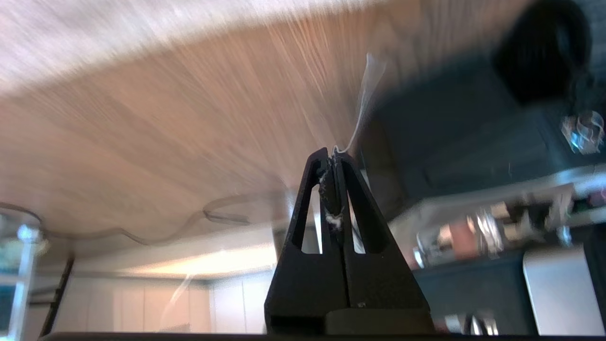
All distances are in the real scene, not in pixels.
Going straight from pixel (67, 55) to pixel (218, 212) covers 76.9 cm.
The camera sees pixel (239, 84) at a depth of 47.8 cm.
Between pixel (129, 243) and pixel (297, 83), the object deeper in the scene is pixel (129, 243).
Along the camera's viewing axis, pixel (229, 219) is 118.4 cm out.
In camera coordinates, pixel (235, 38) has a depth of 39.4 cm.
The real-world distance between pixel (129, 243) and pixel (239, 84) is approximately 110.4 cm.
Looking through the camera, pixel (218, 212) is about 108.6 cm away.
